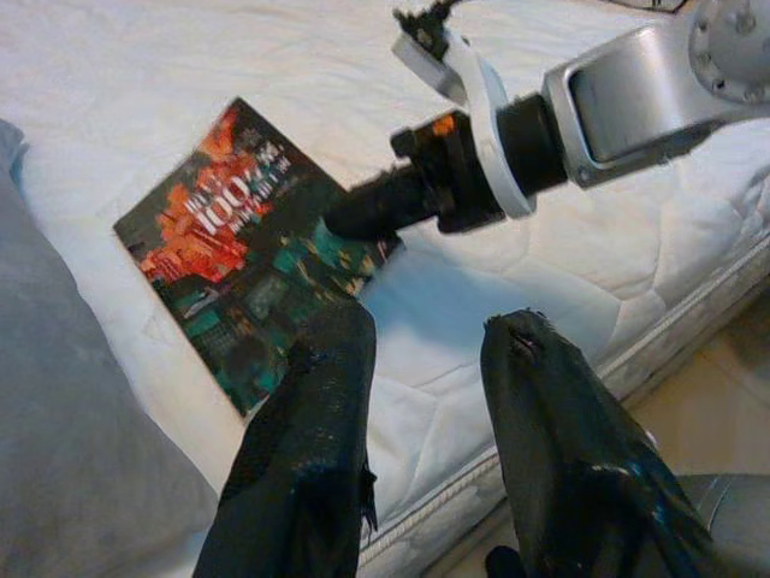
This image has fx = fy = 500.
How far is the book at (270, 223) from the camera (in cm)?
33.6
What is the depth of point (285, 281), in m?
0.331
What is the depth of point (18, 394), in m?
0.201
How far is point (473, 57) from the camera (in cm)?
23.1
